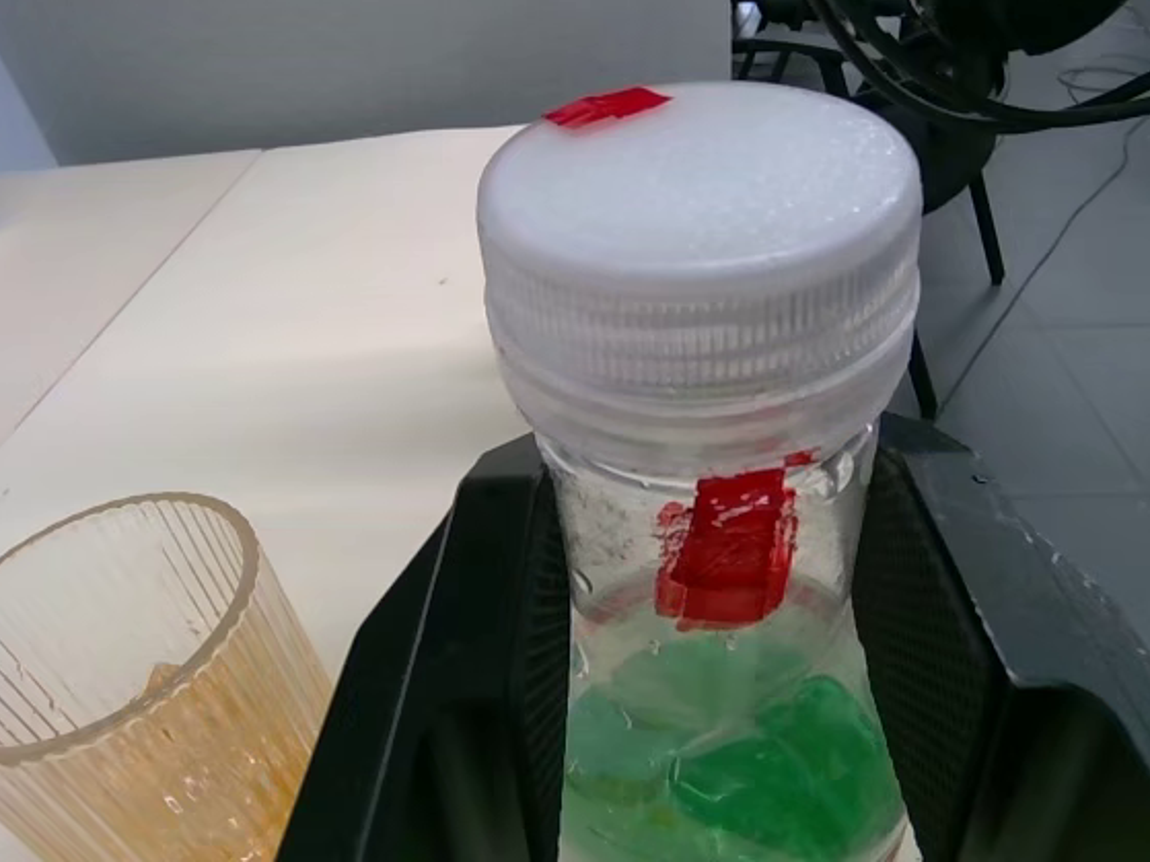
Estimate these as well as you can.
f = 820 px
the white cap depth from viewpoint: 55 millimetres
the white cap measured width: 33 millimetres
